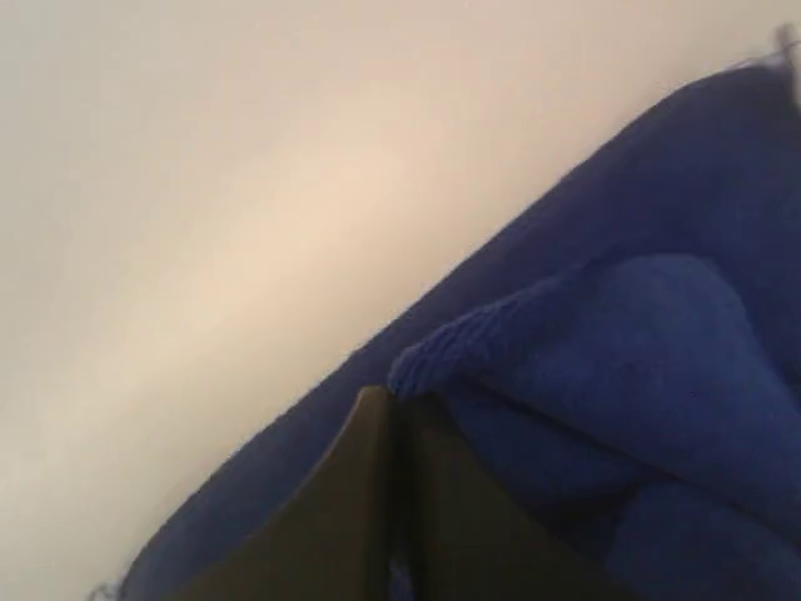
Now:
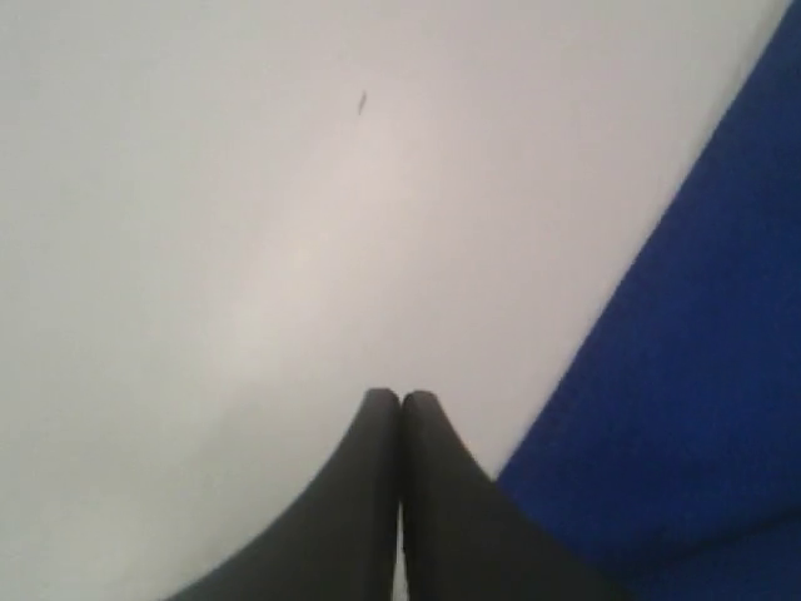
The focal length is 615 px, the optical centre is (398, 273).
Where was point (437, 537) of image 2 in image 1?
on the gripper
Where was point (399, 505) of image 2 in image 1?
on the gripper
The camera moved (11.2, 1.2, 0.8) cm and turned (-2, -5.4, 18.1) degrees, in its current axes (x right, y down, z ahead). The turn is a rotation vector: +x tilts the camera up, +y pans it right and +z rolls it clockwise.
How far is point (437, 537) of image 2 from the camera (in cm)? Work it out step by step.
Match in image 1: it moves with the camera, so can't triangulate
Estimated depth: about 7.1 cm
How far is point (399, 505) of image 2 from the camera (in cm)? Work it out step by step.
Match in image 1: it moves with the camera, so can't triangulate
Estimated depth: about 9.9 cm
